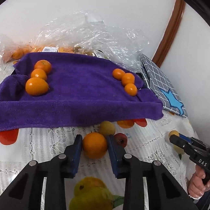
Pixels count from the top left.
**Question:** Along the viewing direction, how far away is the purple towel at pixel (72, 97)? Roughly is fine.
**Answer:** About 17 cm

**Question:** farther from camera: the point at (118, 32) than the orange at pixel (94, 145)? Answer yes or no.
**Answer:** Yes

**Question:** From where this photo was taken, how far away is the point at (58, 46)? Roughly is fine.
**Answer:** About 28 cm

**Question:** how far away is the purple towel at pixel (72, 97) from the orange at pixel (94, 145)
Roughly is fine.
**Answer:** About 10 cm

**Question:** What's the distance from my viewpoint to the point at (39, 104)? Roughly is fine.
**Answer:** About 10 cm

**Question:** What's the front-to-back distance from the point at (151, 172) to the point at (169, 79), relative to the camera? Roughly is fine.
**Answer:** About 49 cm

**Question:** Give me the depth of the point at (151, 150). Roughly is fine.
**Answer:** About 16 cm

